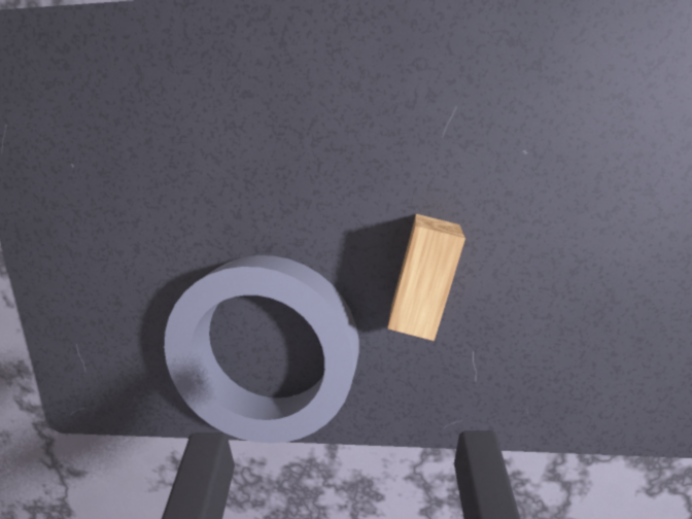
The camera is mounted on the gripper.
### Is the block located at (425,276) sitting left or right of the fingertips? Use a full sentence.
Aligning the TCP with the block located at (425,276) requires a shift to the right.

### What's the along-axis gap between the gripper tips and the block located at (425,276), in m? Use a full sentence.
The forward distance from the fingertips along the approach axis to the block located at (425,276) is 0.103 m.

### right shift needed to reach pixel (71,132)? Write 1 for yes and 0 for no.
0

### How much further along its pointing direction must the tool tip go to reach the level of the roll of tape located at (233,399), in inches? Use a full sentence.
Moving straight along its axis, the tool tip reaches the level of the roll of tape located at (233,399) after 4.3 in.

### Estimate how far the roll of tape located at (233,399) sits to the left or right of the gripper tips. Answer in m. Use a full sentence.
With respect to the gripper tips, the lateral displacement of the roll of tape located at (233,399) is 0.071 m left.

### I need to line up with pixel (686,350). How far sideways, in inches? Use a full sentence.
Measured sideways from the fingers, the position of pixel (686,350) is 7.2 in right.

